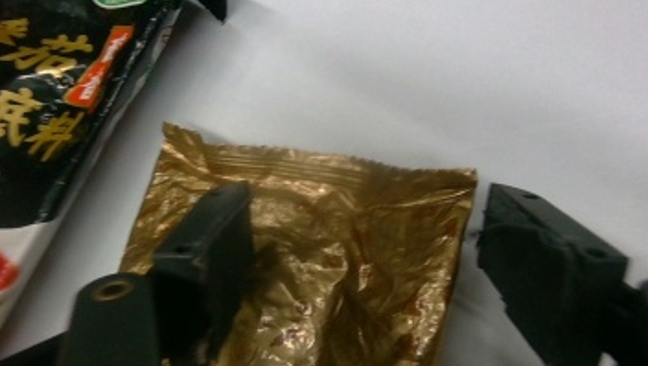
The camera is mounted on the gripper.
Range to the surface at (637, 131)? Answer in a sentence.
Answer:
From where the picture was taken, the surface at (637, 131) is about 4.7 inches away.
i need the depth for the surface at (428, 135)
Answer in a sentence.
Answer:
Along the camera's viewing axis, the surface at (428, 135) is 5.0 inches out.
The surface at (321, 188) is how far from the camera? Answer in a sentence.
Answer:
The surface at (321, 188) has a depth from the camera of 4.2 inches.
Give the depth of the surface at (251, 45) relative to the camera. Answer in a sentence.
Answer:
From where the picture was taken, the surface at (251, 45) is about 5.9 inches away.
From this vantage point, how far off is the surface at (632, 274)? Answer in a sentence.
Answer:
The estimated depth of the surface at (632, 274) from the camera is 4.1 inches.
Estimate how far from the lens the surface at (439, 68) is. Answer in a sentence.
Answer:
The camera is separated from the surface at (439, 68) by 5.3 inches.
